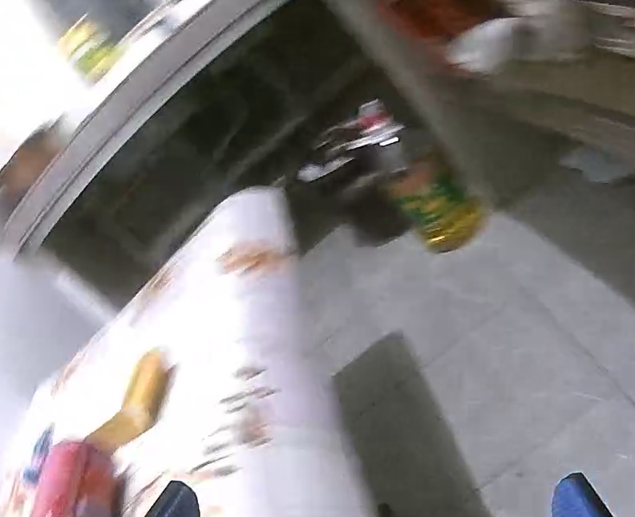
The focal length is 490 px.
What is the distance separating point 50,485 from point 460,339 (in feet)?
2.51

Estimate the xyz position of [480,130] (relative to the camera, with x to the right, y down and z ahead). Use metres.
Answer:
(0.337, -0.284, 0.993)

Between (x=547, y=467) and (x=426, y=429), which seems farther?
(x=426, y=429)

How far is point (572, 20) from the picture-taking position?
0.56 meters

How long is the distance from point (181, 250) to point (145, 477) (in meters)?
0.45

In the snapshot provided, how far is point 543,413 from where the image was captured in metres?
0.66

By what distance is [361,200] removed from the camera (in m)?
1.24

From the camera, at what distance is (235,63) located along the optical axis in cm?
130.6

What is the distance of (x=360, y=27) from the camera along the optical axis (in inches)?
36.64

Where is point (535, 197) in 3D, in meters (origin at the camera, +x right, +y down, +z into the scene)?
(0.487, -0.155, 1.046)

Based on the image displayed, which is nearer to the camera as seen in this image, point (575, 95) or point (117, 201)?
point (575, 95)

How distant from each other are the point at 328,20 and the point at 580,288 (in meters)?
1.06

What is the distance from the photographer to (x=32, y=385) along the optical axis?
924mm

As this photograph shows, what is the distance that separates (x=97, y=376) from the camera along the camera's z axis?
0.61 m

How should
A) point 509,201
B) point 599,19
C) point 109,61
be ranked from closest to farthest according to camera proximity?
point 599,19 < point 509,201 < point 109,61

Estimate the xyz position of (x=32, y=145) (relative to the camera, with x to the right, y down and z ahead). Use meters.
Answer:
(-0.792, -0.348, 1.194)

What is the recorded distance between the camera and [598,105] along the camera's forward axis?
1.568ft

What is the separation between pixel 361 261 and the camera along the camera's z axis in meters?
1.36

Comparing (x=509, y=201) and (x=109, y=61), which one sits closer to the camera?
(x=509, y=201)

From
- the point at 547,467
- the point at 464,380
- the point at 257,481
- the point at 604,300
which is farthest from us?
the point at 464,380

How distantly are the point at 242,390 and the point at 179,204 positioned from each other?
4.700 ft

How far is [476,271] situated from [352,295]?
36.9 centimetres

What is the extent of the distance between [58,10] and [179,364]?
1736 millimetres
